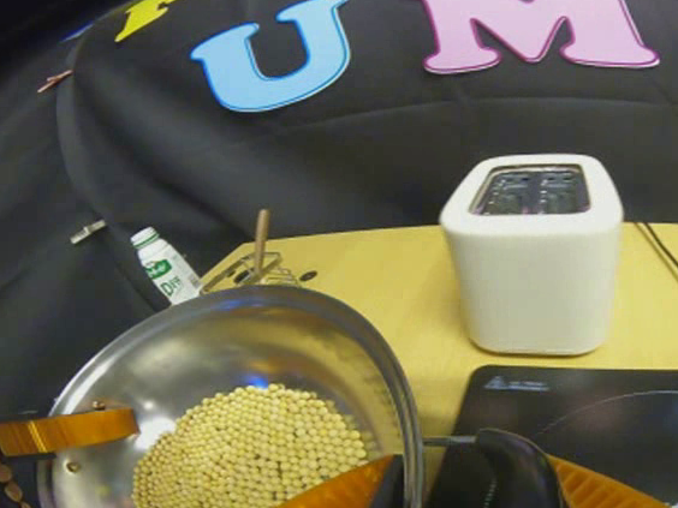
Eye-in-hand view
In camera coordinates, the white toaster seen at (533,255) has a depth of eight inches.
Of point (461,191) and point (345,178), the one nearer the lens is point (461,191).
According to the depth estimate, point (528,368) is nine inches from the camera.
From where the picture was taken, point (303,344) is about nine inches away.
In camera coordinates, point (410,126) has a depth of twenty-six inches.
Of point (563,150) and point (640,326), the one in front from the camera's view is point (640,326).
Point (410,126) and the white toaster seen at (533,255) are twenty-one inches apart.
